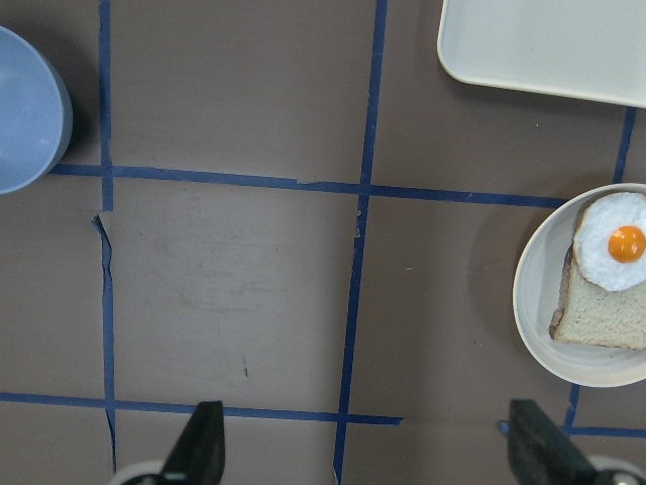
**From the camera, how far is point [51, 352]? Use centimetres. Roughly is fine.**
47 centimetres

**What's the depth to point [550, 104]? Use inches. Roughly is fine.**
17 inches

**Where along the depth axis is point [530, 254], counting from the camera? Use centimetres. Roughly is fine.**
44 centimetres

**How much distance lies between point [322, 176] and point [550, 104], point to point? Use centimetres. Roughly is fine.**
22 centimetres

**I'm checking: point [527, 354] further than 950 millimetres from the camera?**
No

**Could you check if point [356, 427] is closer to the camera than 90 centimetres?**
Yes

